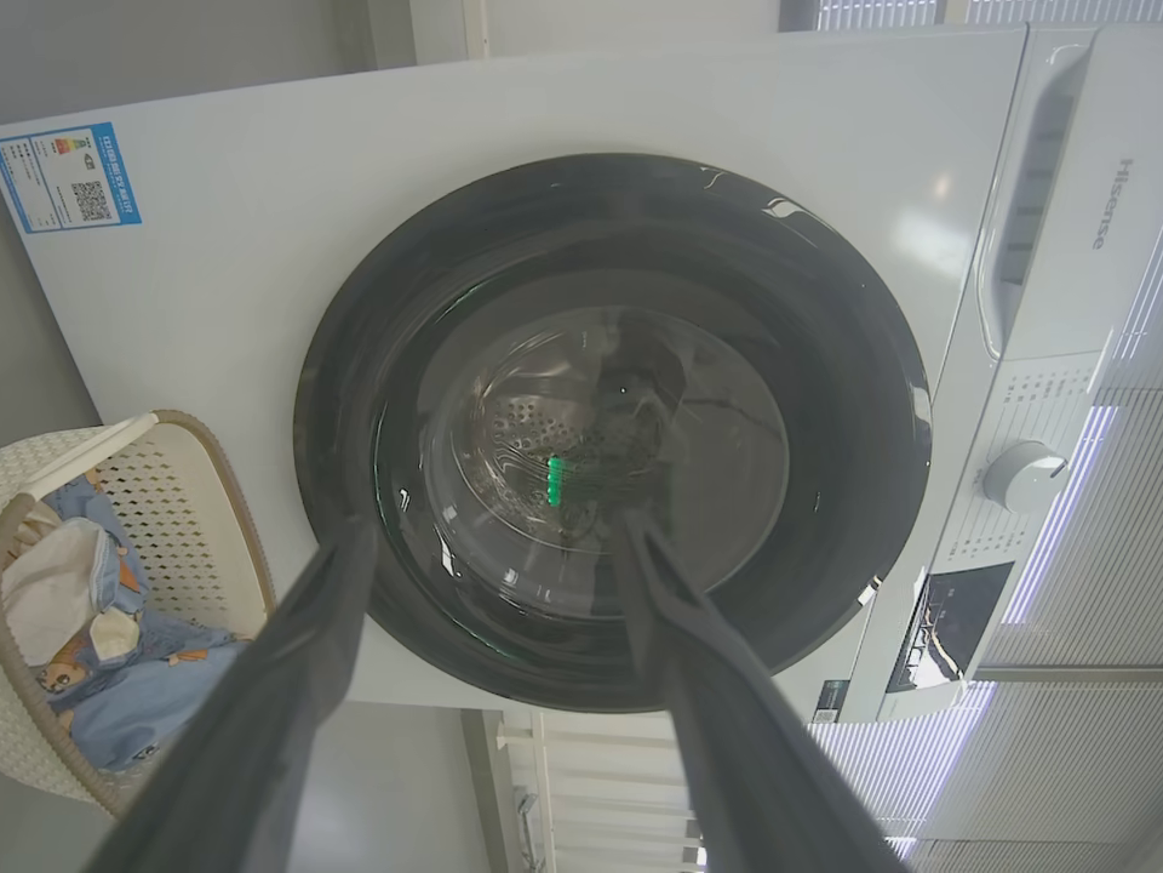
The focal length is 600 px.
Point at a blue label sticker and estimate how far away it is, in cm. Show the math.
Pixel: (59, 165)
Edges: (58, 129), (73, 228)
Size in the image = sqrt((73 - 58)**2 + (228 - 129)**2) = 100 px
Real size ~ 7.0 cm
Distance from the camera = focal length * real size / size in the image = 600 * 7.0 / 100 = 42.0 cm
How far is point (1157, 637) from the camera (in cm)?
180.8
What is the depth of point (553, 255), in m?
0.41
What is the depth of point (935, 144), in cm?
36.4
